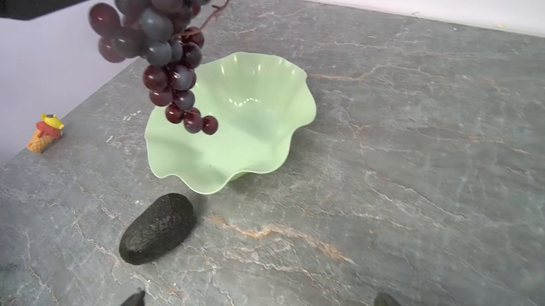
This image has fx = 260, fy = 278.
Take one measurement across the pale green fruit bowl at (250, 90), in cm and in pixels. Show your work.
True span ≈ 21.4 cm
Opposite edges: (147, 151), (309, 91)
Apparent span = √((309 - 147)² + (151 - 91)²) = 173 px
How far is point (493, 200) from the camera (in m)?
0.265
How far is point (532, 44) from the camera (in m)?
0.362
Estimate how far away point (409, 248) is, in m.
0.259
